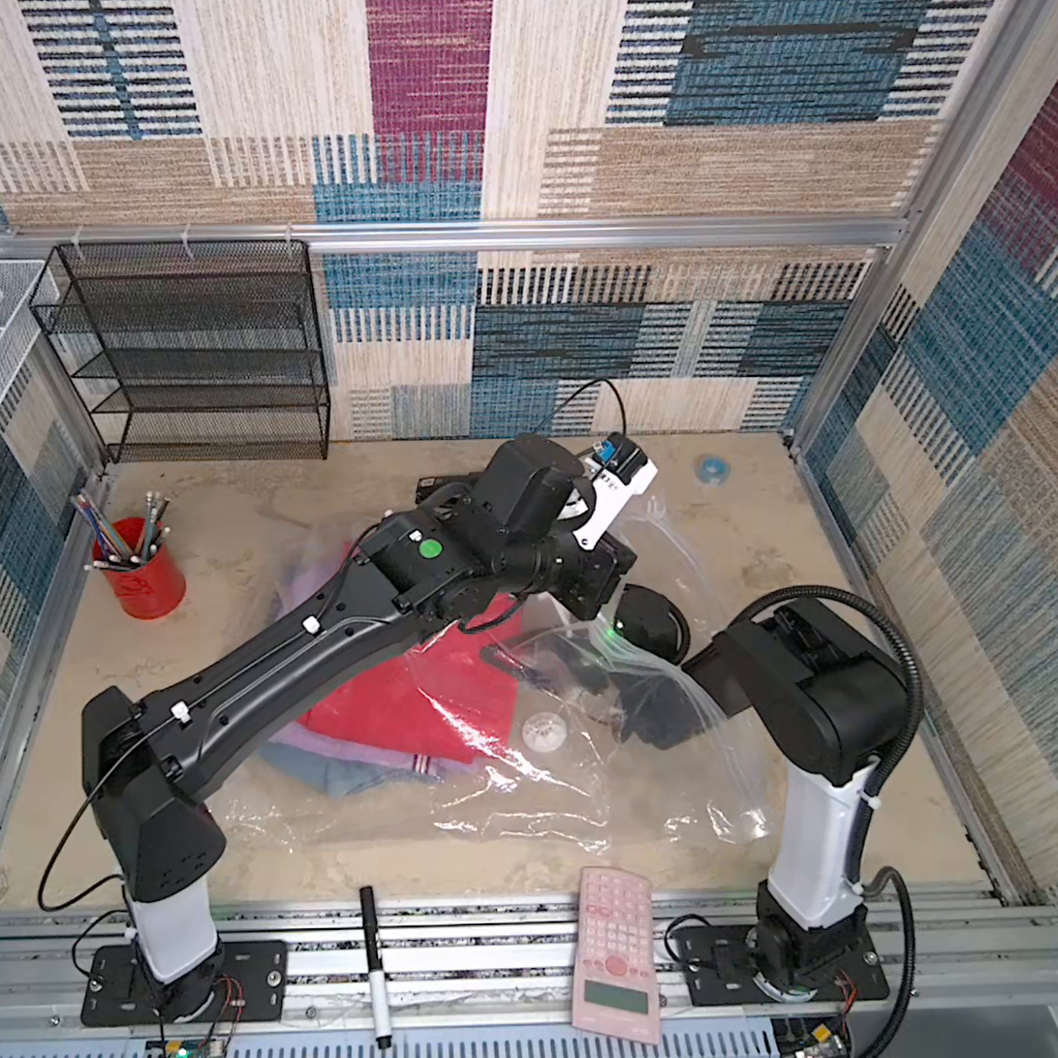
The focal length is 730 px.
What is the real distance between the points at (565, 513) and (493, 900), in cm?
51.1
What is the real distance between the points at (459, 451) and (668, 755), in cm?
60.5
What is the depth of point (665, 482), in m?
1.189
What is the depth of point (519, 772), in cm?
76.9
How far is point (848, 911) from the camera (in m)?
0.644
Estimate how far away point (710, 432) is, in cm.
127.3
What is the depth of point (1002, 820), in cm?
86.1
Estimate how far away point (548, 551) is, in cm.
58.3
